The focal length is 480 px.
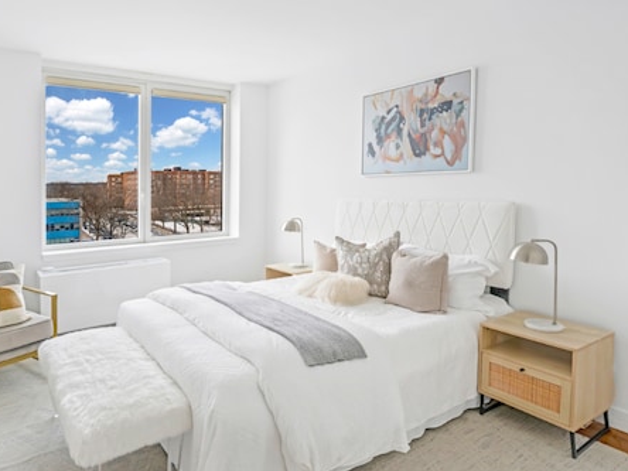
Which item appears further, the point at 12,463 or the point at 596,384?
the point at 596,384

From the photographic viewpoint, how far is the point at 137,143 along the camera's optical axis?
5082 mm

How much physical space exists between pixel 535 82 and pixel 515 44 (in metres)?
0.31

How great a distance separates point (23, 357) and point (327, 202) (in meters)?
3.04

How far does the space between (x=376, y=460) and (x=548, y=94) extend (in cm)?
244

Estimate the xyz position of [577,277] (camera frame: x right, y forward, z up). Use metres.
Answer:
(1.61, 3.07, -0.27)

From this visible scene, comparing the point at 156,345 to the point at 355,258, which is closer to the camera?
the point at 156,345

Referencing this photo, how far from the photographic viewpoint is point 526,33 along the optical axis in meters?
3.26

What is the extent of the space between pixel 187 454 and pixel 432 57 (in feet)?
10.8

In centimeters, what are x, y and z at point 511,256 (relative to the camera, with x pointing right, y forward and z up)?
(109, 276, -12)

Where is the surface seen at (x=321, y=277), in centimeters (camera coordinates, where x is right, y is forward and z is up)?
(5, 352, -31)

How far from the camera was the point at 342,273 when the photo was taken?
360 centimetres

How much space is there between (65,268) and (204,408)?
125 inches

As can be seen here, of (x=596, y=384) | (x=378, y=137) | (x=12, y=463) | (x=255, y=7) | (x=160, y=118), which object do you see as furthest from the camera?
(x=160, y=118)

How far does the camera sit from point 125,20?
346cm

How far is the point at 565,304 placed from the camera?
313 centimetres

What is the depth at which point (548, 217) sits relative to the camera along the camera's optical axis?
3.18 meters

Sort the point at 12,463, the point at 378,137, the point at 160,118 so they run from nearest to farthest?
the point at 12,463 < the point at 378,137 < the point at 160,118

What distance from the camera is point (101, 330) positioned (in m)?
2.84

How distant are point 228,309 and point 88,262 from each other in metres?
2.45

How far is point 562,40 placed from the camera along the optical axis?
3.09 m

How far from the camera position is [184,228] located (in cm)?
556

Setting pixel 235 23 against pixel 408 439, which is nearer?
pixel 408 439
